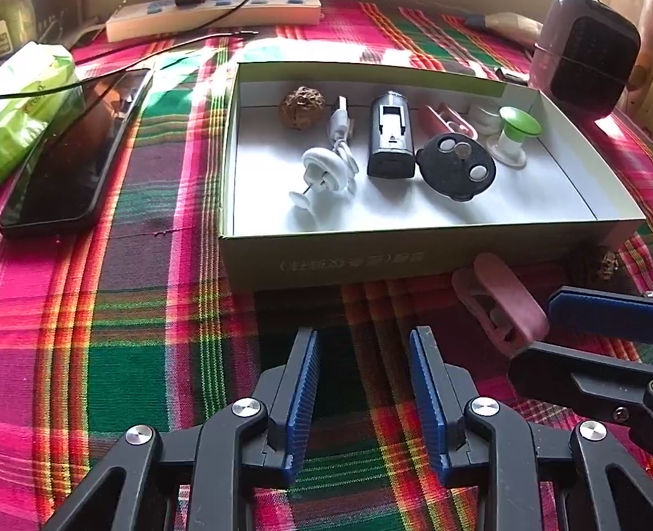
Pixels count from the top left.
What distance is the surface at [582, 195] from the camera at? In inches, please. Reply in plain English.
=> The range from the camera to the surface at [582, 195] is 8.4in.
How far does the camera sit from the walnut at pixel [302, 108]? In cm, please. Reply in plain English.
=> Along the camera's viewing axis, the walnut at pixel [302, 108] is 19.9cm out.
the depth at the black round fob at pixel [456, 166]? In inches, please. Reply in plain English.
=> The camera is separated from the black round fob at pixel [456, 166] by 7.4in.
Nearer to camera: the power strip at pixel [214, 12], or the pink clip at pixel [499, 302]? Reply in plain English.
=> Between the power strip at pixel [214, 12] and the pink clip at pixel [499, 302], the one closer to the camera is the pink clip.
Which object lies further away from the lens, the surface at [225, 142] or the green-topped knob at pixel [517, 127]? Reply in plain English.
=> Depth comparison of the surface at [225, 142] and the green-topped knob at pixel [517, 127]: the farther is the green-topped knob at pixel [517, 127].
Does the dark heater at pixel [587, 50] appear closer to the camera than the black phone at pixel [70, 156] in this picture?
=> No
